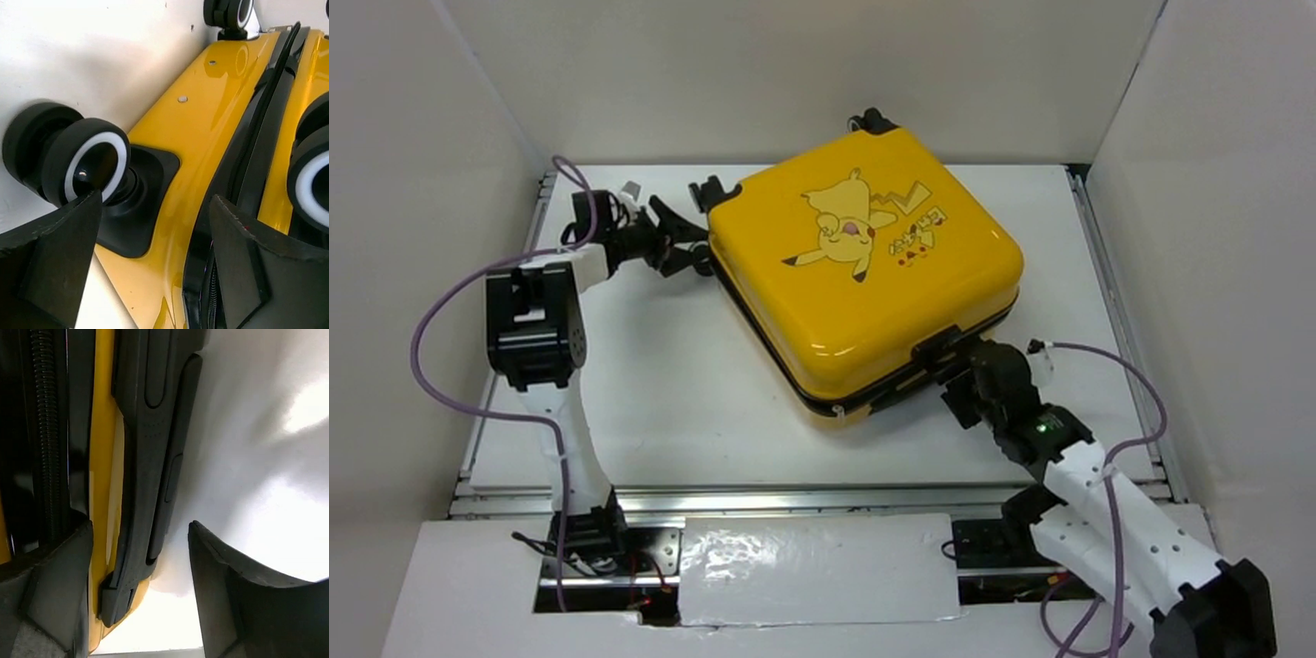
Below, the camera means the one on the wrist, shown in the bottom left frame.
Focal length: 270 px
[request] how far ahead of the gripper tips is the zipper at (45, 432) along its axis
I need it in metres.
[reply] Approximately 0.011 m.
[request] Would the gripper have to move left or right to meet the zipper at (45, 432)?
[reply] I'm going with left.
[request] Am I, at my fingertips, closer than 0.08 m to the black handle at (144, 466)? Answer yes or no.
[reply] yes
